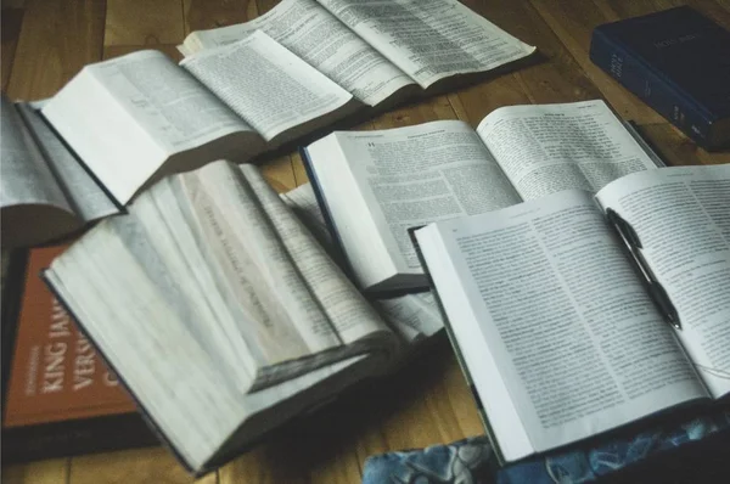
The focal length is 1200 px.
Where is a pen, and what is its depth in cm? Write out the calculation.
Pixel: (644, 268)
Opposite edges: (610, 208), (679, 328)
Apparent size = sqrt((679 - 610)^2 + (328 - 208)^2) = 138 px
Physical size: about 12.1 cm
Distance from the camera = focal length * physical size / apparent size = 1200 * 12.1 / 138 = 105.2 cm
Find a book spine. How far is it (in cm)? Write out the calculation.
Pixel: (650, 86)
Opposite edges: (591, 39), (708, 135)
Apparent size = sqrt((708 - 591)^2 + (135 - 39)^2) = 151 px
Physical size: about 16.9 cm
Distance from the camera = focal length * physical size / apparent size = 1200 * 16.9 / 151 = 134.3 cm
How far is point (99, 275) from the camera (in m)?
0.967
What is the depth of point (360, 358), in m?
0.949
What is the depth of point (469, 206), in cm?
113.2
